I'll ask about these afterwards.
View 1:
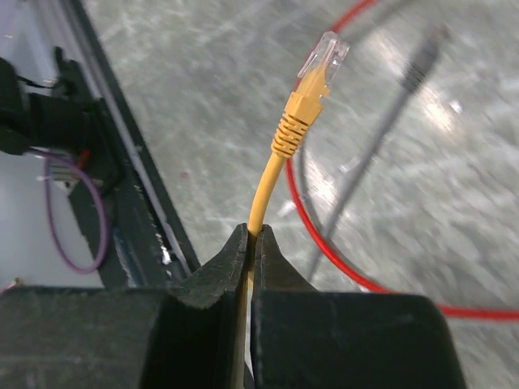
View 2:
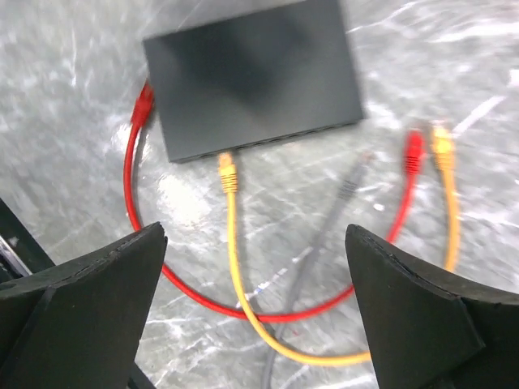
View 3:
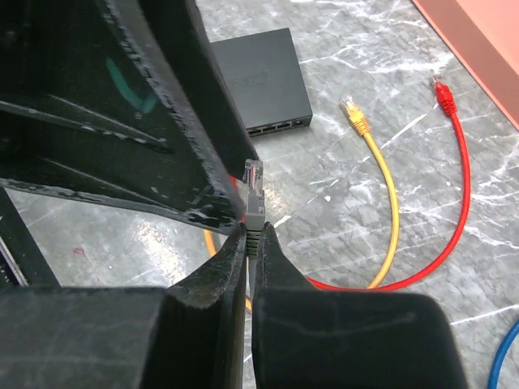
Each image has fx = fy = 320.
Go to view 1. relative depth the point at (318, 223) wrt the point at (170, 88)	-3.5 inches
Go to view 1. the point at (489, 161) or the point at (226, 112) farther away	the point at (226, 112)
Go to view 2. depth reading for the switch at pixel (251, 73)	9.6 inches
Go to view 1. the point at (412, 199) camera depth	8.7 inches
